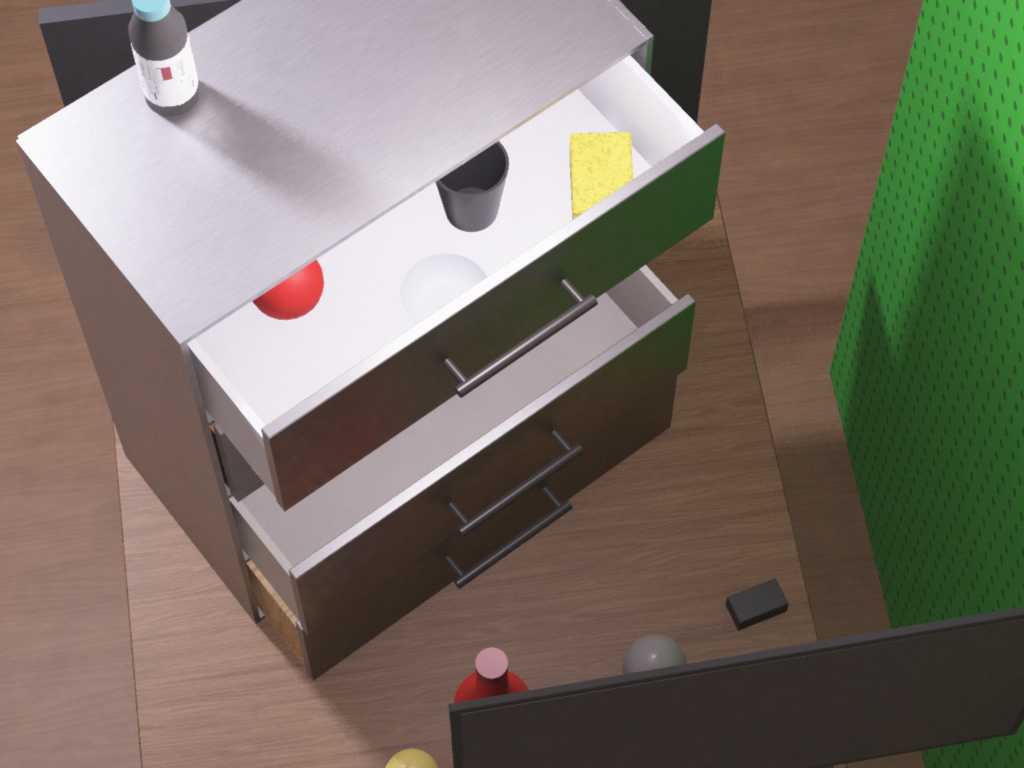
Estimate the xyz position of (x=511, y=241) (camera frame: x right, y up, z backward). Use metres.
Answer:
(0.000, 0.131, -2.164)

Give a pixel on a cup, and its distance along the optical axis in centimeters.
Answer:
[475,189], 218.5 centimeters

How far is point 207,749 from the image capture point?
2.44m

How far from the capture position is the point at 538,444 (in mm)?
2340

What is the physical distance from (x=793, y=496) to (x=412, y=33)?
1329 millimetres

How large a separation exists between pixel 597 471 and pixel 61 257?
663 mm

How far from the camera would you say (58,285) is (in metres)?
3.39

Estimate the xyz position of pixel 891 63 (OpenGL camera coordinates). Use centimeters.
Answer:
(57.4, 48.5, -356.3)

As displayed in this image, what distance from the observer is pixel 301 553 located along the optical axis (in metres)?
2.36

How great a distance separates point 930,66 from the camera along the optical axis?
255.8cm

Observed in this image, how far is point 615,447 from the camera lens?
8.307 feet

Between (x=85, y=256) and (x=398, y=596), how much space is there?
55.7 cm

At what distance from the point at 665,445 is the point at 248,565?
0.49 m

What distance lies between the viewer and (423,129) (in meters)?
2.04

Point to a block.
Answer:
(756, 604)

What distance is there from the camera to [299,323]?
212.5 centimetres

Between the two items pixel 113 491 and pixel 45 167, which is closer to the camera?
pixel 45 167

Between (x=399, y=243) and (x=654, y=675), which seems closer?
(x=654, y=675)
